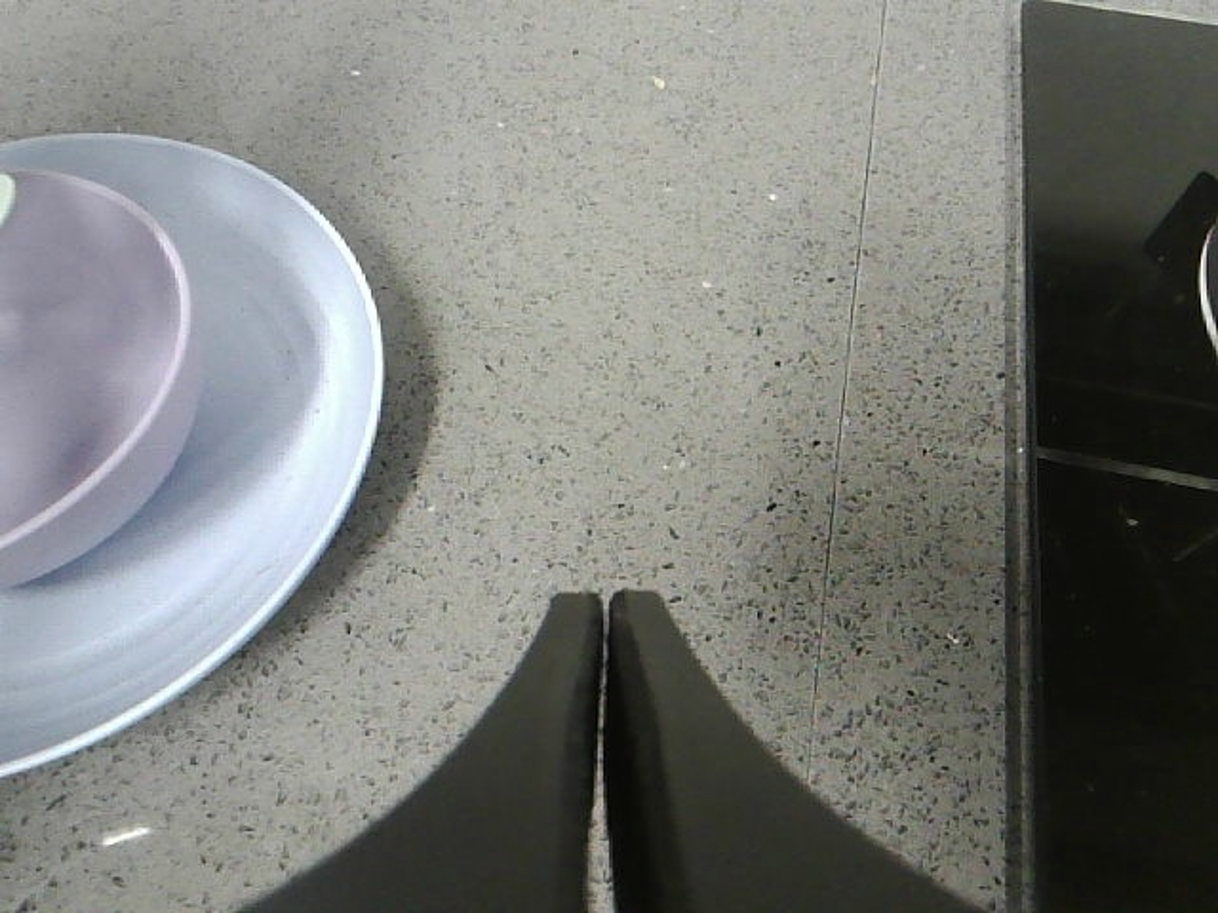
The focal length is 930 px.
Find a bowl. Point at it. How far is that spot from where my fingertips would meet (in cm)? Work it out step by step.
Where the fingertips would meet: pixel (610, 657), depth ≈ 12.0 cm
Bowl: pixel (99, 347), depth ≈ 31.0 cm
Forward = object depth - fingertip depth = 31.0 - 12.0 = 19.0 cm
Right of the fingertips ≈ -16.8 cm
Down from the fingertips ≈ -5.5 cm
Straight-line distance = √(forward² + right² + down²) = √(19.0² + (-16.8)² + (-5.5)²) = 26.0 cm
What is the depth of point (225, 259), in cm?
33.5
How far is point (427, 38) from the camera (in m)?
0.421
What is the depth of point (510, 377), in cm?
32.6
